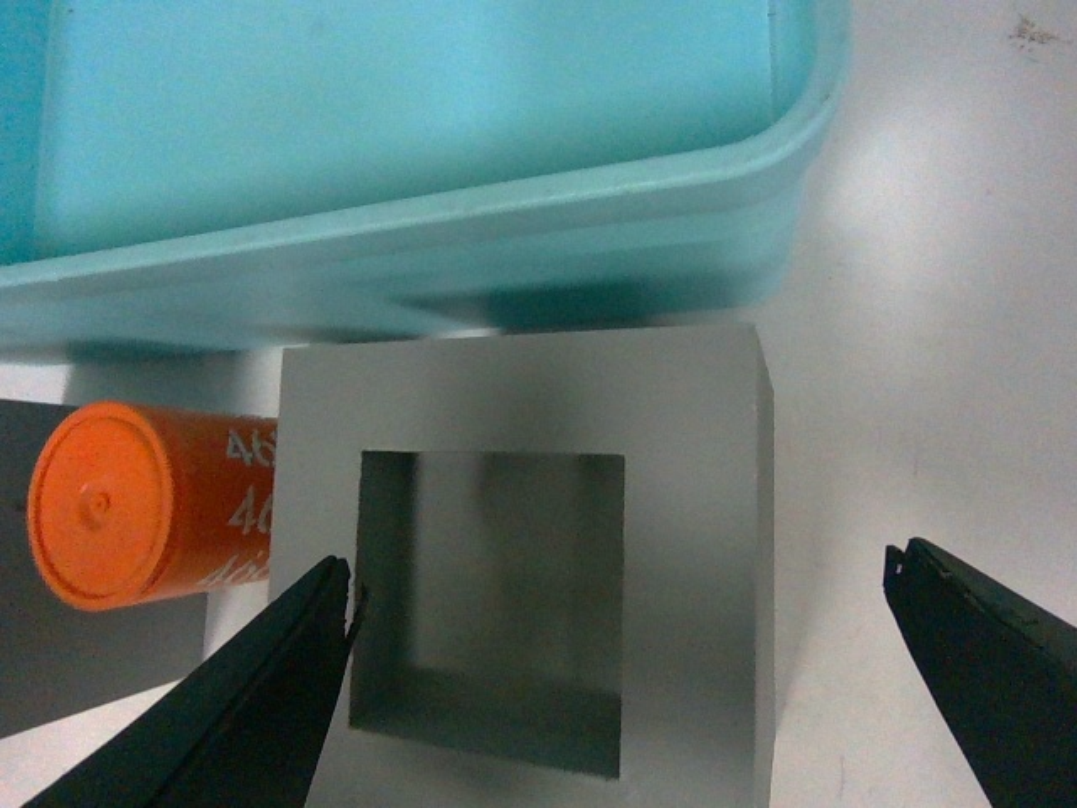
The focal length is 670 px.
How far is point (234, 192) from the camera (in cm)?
24.8
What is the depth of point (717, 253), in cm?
12.3
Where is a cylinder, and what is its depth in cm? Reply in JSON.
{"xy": [152, 497], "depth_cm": 14.4}
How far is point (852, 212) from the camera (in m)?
0.176
